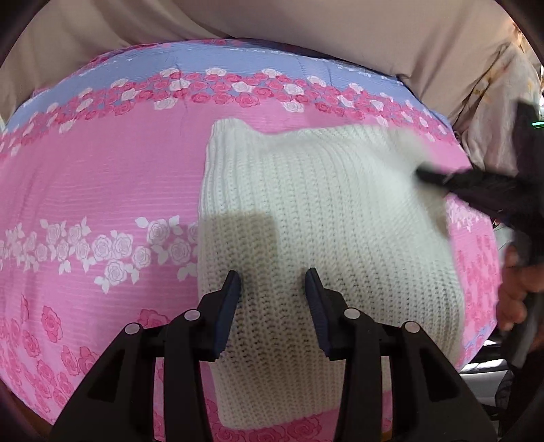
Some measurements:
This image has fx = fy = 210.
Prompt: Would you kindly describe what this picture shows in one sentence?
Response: A pale, off-white piece of fabric lies spread on a pink flower-patterned cloth, with dark gripper fingers at the bottom and a blurry hand on the right.

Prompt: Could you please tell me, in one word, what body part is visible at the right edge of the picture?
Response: Hand

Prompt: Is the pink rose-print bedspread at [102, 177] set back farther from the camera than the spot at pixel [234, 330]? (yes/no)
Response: Yes

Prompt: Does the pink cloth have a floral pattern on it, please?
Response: Yes, the pink cloth has a floral pattern.

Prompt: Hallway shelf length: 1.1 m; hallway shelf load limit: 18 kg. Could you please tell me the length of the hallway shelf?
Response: It is 1.1 m.

